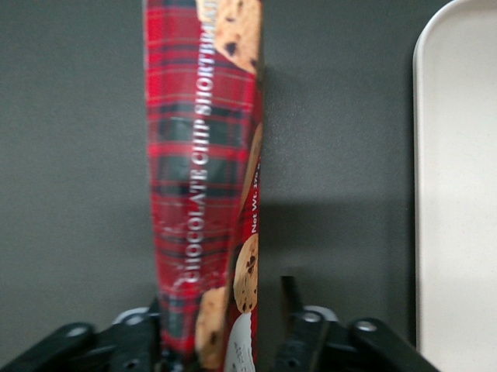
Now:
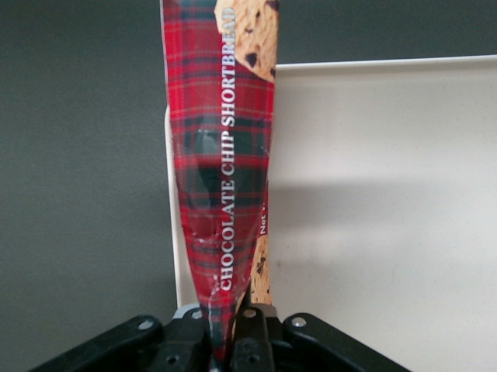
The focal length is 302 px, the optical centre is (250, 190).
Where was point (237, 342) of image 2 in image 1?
on the gripper
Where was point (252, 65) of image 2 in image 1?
moved
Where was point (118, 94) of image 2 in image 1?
[346, 31]
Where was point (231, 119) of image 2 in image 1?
moved
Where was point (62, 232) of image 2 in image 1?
[277, 183]
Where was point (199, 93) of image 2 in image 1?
moved
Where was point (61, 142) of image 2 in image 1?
[281, 83]
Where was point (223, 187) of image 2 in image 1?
moved
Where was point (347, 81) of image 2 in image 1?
out of view
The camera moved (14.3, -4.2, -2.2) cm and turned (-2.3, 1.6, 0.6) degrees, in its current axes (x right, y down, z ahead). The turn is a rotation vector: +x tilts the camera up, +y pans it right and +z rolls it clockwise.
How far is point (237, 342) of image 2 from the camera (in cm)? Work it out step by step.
Match in image 1: it moves with the camera, so can't triangulate
Depth ≈ 9.2 cm
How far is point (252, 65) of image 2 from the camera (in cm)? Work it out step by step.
Match in image 1: it moved, so can't triangulate
Depth ≈ 8.5 cm
